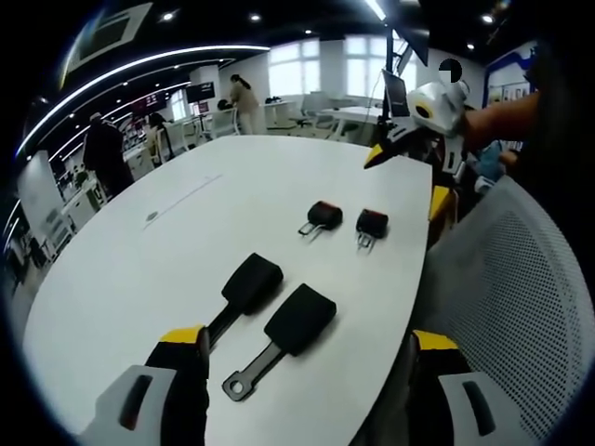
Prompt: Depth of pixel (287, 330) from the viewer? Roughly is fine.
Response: 0.19 m

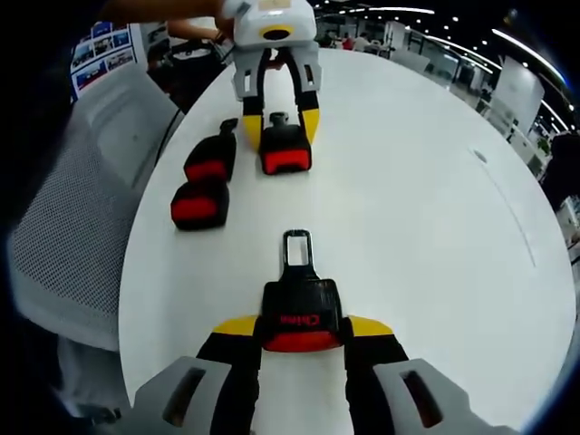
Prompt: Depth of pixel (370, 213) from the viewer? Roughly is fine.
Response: 0.18 m

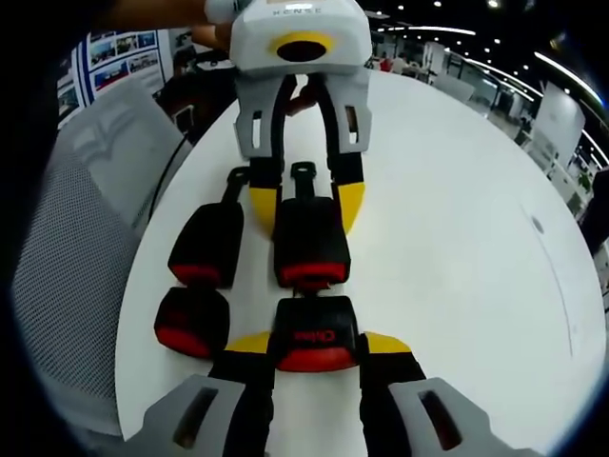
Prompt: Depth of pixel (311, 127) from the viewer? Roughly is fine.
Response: 0.32 m

